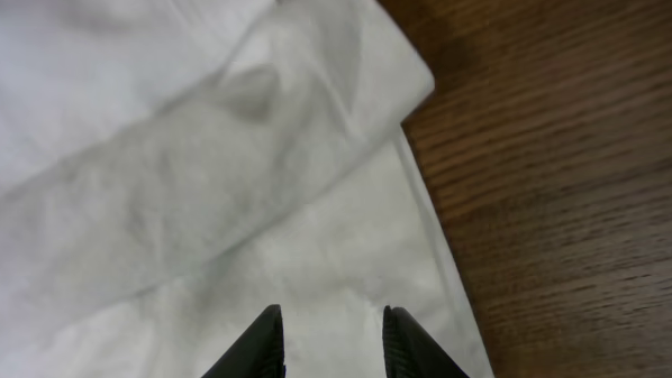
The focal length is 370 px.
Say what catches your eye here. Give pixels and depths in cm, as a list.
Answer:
- flat cloth (154,157): 12.8 cm

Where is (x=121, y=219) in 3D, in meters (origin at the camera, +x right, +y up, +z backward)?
(-0.079, -0.011, -0.135)

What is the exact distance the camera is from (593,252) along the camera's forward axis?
109 millimetres

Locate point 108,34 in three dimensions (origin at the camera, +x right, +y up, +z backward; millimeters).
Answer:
(-76, 52, -122)

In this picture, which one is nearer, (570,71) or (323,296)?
(570,71)

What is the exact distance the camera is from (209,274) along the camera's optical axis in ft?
0.44

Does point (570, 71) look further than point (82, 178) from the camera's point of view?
No

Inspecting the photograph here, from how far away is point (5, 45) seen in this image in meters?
0.13

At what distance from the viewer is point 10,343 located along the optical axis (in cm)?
15.8

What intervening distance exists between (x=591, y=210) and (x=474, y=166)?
0.04 metres

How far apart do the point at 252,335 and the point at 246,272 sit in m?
0.06

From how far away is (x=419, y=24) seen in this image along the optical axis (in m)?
0.10

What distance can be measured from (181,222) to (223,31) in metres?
0.07

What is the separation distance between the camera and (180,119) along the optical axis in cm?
12.4

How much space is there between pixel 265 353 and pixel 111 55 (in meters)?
0.11

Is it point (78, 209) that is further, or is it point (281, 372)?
point (78, 209)

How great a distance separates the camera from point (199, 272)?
13.5 cm

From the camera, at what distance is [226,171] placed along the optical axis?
0.12 meters
